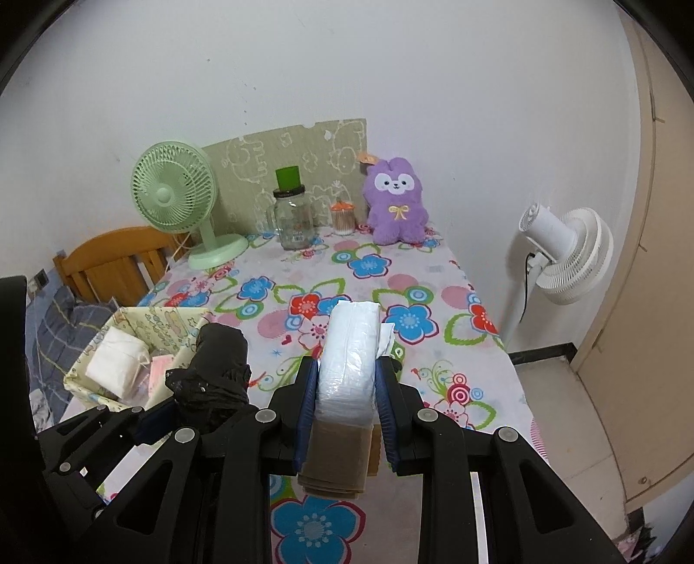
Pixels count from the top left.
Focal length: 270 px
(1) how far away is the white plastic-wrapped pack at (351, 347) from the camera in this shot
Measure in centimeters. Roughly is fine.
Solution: I'd say 12 centimeters.
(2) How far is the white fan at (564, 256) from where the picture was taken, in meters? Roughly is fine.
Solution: 0.51 meters from the camera.
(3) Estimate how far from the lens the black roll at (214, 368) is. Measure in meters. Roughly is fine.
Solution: Somewhere near 0.14 meters.
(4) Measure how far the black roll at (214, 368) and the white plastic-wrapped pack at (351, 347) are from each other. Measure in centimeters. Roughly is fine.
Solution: Approximately 8 centimeters.
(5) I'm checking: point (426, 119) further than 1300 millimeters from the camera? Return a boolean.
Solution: false
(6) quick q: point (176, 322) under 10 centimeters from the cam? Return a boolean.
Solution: false
